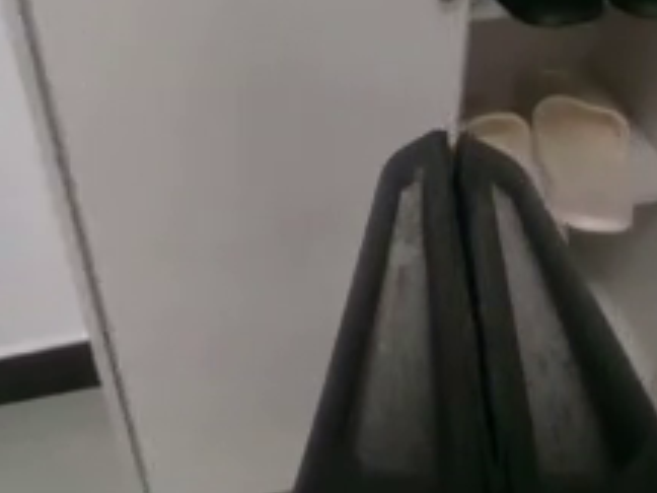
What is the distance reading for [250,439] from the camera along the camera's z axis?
81.4 cm

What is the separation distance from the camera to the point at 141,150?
579 millimetres

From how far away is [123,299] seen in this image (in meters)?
0.66

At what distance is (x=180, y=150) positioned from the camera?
0.59 metres

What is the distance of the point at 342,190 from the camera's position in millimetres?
646

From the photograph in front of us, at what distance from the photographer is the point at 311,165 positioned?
2.049 ft

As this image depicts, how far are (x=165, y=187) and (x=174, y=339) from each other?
14.0cm

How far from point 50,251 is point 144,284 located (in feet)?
1.19

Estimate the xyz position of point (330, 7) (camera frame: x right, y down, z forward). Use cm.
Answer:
(0.1, -13.1, 54.6)

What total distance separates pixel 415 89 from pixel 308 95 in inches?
2.63

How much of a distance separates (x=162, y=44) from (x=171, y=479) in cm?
41.1

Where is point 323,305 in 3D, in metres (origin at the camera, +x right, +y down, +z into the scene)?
(-0.003, 0.041, 0.718)

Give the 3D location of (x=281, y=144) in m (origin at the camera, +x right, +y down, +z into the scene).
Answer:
(-0.028, -0.062, 0.605)

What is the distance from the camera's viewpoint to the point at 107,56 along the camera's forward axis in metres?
0.53

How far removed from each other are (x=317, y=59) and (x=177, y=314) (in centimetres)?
21.4

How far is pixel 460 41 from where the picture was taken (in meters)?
0.59

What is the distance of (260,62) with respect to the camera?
0.56 metres

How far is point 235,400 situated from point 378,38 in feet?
1.07
